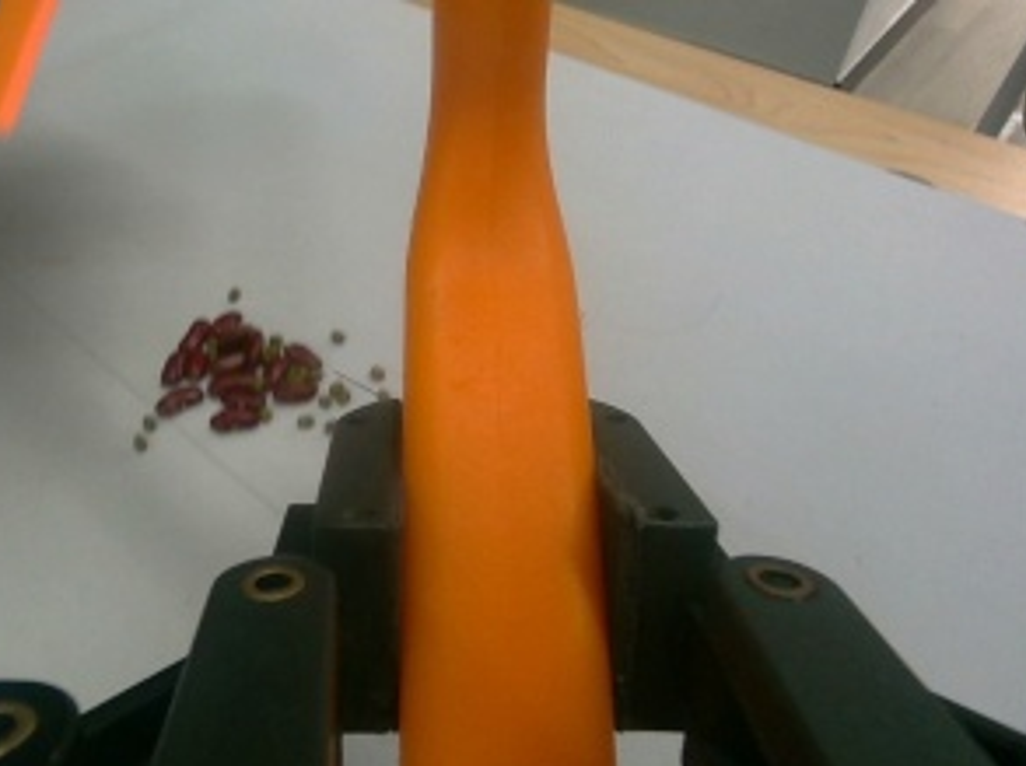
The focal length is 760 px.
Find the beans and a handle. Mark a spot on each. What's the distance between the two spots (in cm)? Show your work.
Beans: at (243, 376), depth ≈ 26.3 cm
Handle: at (495, 316), depth ≈ 9.7 cm
Difference across the image ≈ 6.9 cm
Depth difference = 26.3 - 9.7 = 16.6 cm
Distance = √(difference across the image² + depth difference²) = √(6.9² + 16.6²) = 18.0 cm
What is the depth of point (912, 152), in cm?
37.8
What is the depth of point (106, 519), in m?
0.232
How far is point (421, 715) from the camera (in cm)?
7.8
